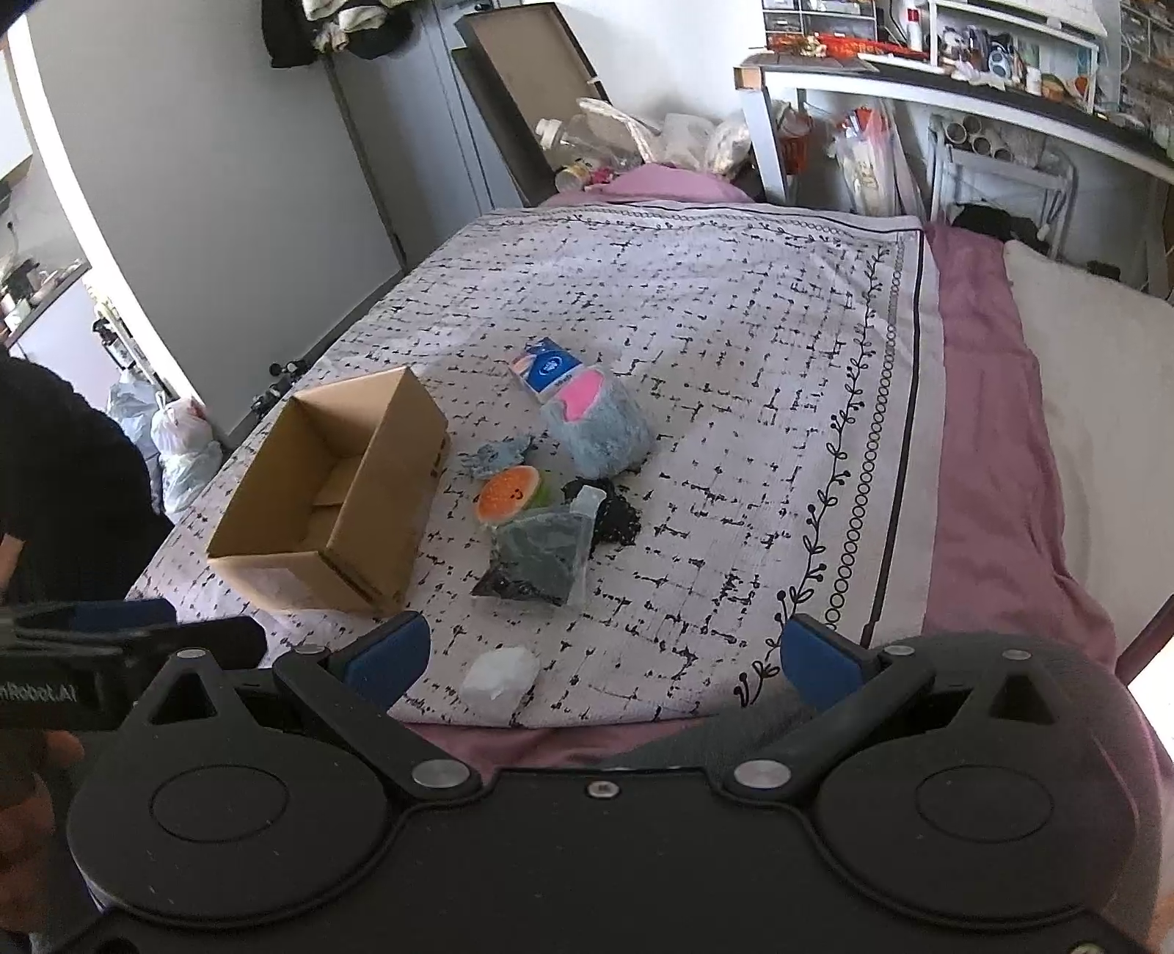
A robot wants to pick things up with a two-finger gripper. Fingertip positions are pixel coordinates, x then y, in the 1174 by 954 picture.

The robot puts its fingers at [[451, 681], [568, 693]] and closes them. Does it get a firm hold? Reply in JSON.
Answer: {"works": true}

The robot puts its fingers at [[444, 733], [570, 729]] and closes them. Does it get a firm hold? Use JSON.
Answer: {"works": false, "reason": "misses"}

